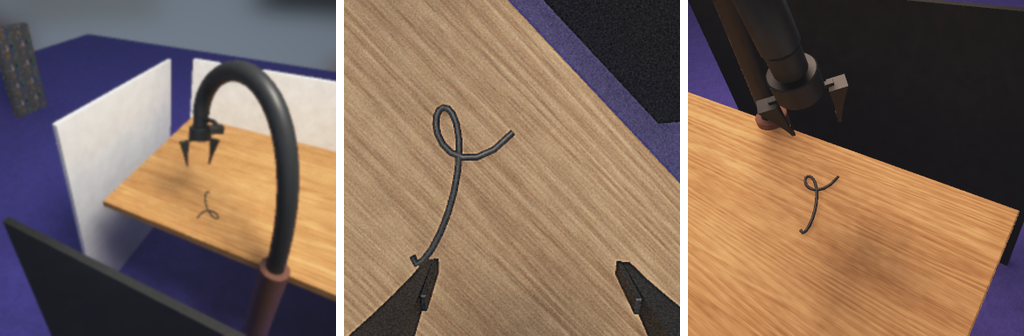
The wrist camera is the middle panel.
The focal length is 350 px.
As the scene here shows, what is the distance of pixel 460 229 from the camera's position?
0.347m

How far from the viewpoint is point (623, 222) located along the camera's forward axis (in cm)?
36.4

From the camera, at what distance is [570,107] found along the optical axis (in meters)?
0.348

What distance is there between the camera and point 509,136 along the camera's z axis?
0.337 metres

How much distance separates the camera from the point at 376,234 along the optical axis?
1.111 ft

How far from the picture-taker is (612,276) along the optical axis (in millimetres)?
367

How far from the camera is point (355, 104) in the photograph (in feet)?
1.069

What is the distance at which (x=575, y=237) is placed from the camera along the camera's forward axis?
1.181 feet

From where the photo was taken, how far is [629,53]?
96.0 centimetres
